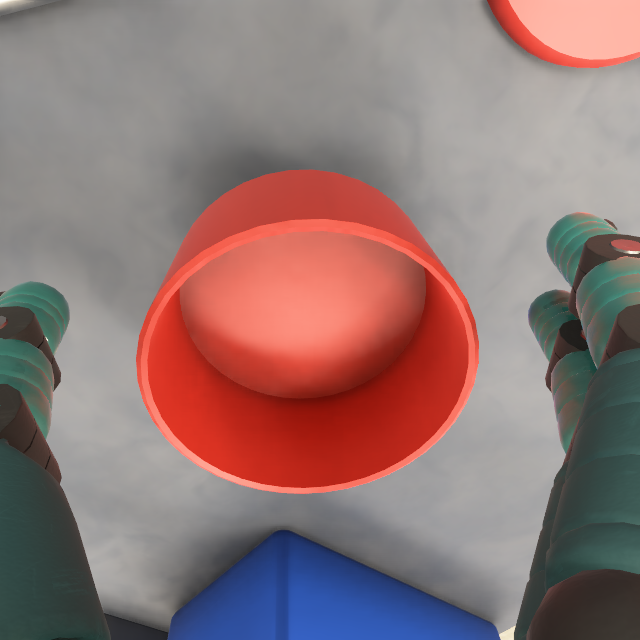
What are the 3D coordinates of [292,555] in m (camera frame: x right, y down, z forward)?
(-0.019, 0.162, 0.314)

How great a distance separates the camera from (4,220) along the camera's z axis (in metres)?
0.20

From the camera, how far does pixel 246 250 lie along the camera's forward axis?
0.16 meters

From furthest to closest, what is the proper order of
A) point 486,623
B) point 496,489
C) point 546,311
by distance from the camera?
point 486,623
point 496,489
point 546,311

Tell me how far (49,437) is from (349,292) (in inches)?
8.36

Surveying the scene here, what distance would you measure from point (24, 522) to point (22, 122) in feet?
0.60

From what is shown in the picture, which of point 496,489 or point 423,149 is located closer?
point 423,149

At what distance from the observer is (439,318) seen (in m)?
0.16

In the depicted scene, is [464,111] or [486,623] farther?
[486,623]

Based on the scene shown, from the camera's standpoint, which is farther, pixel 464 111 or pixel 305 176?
pixel 464 111

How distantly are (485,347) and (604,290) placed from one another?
178mm

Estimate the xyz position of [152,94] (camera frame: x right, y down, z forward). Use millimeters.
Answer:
(-67, -90, 182)

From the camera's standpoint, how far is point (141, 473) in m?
0.29

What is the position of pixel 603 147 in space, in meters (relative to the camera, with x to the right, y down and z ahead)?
(0.127, -0.077, 0.205)

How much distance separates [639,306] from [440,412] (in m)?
0.08

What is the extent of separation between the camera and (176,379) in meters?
0.16

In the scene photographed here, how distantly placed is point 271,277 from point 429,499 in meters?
0.23

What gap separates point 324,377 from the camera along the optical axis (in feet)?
0.64

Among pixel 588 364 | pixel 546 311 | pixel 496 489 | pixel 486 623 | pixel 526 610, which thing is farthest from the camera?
pixel 486 623

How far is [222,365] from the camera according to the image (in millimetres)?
188

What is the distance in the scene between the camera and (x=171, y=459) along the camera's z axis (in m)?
0.29

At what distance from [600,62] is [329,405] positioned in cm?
17.4

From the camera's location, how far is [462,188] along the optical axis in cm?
21.0
